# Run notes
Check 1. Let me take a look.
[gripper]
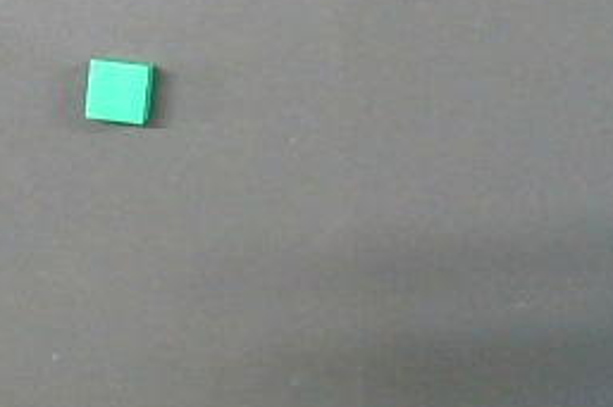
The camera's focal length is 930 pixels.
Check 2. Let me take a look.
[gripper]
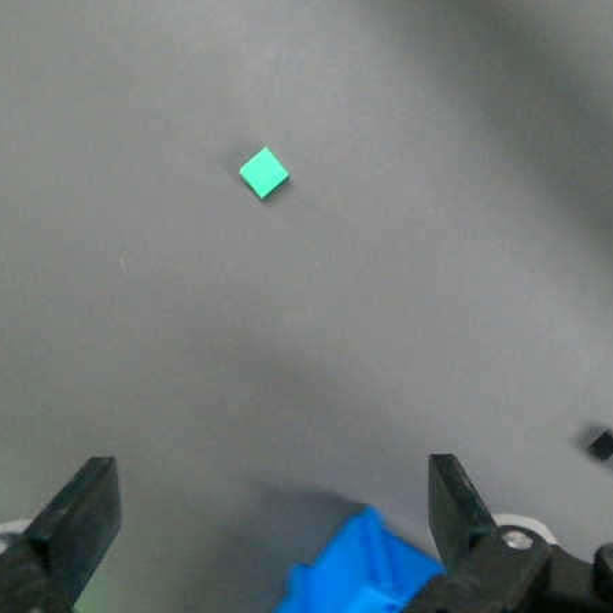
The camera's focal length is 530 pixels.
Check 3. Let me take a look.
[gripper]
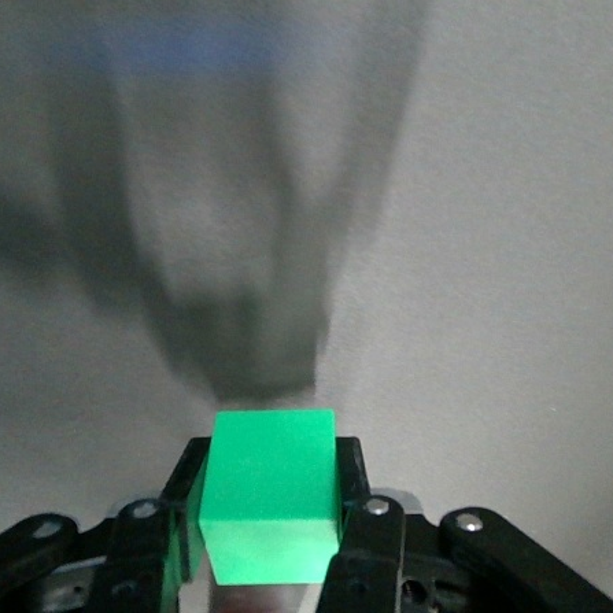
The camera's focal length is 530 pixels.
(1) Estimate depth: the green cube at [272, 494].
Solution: about 0.130 m
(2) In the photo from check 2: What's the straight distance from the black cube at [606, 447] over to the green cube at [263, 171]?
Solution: about 0.514 m
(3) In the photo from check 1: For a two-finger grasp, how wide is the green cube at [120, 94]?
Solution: about 0.042 m
